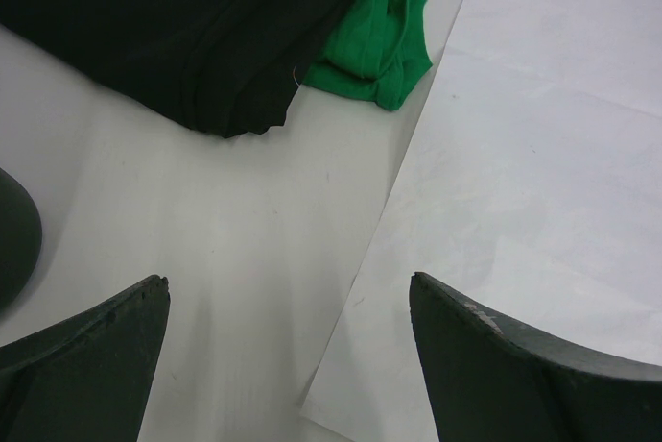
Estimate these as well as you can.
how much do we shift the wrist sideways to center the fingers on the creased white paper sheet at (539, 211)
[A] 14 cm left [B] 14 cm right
B
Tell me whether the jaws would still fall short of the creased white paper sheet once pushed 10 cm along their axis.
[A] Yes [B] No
B
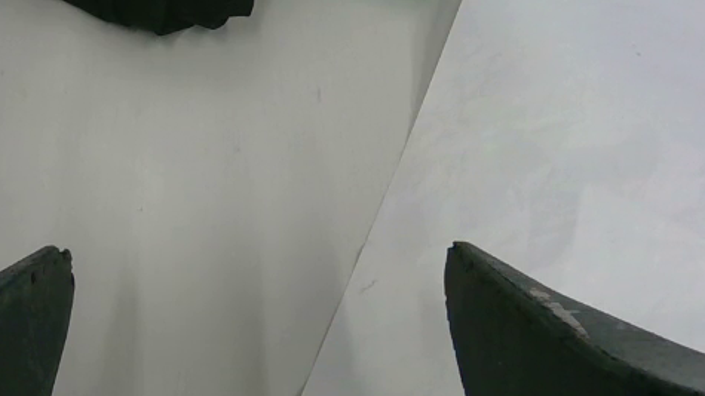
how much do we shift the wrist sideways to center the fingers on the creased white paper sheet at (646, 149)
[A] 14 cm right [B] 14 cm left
A
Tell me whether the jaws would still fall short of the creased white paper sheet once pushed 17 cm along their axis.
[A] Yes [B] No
B
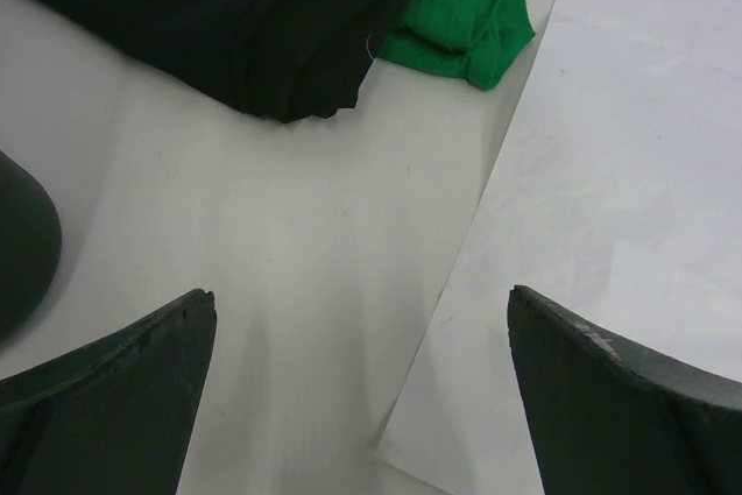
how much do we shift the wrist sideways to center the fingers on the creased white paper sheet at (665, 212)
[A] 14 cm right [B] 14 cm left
A
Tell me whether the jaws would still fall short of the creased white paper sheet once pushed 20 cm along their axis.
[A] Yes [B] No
B
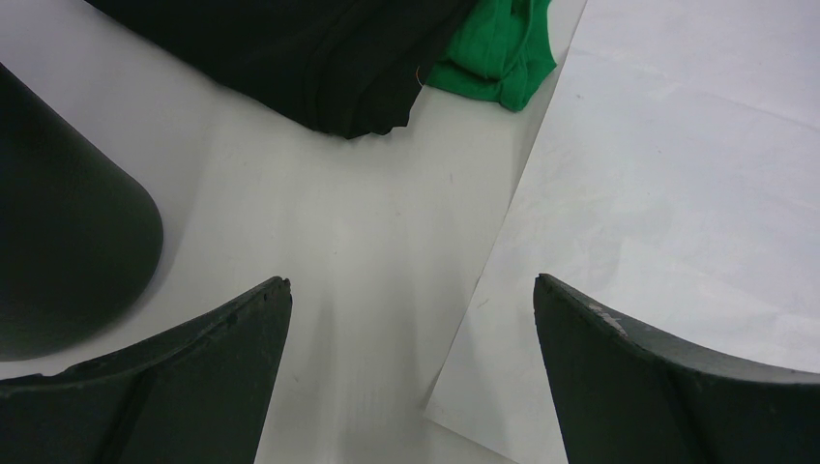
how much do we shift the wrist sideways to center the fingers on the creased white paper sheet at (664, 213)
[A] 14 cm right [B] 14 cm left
A
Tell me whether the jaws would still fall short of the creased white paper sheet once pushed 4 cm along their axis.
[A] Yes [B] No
A
